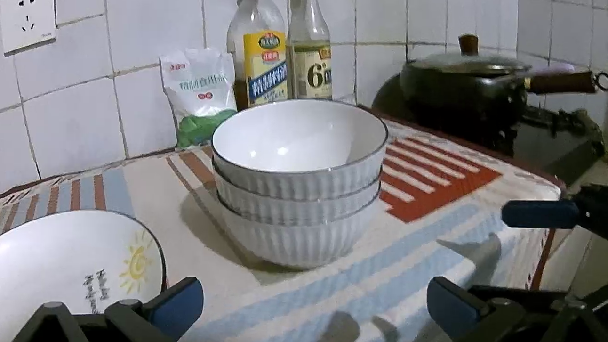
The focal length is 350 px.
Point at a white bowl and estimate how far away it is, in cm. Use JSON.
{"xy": [295, 150], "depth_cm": 29.0}
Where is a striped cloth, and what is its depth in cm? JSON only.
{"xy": [353, 316], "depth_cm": 21.5}
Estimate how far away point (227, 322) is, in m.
0.210
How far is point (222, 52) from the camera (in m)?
0.512
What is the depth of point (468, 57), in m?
0.576
